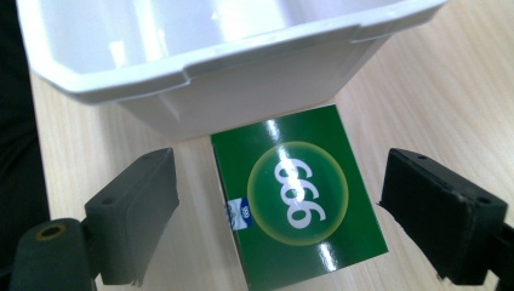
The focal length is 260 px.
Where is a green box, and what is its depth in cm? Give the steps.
Location: (306, 227)
Edge pixels: (275, 119), (319, 275)
Size in pixels = √((319 - 275)² + (275 - 119)²) = 162 px
True size ≈ 8.4 cm
Distance from the camera = focal length · true size / size in pixels = 260 · 8.4 / 162 = 13.5 cm
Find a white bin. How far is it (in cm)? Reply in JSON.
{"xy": [209, 64], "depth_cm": 10.2}
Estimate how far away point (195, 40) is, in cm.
24.4
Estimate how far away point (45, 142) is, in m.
0.216
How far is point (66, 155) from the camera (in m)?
0.214
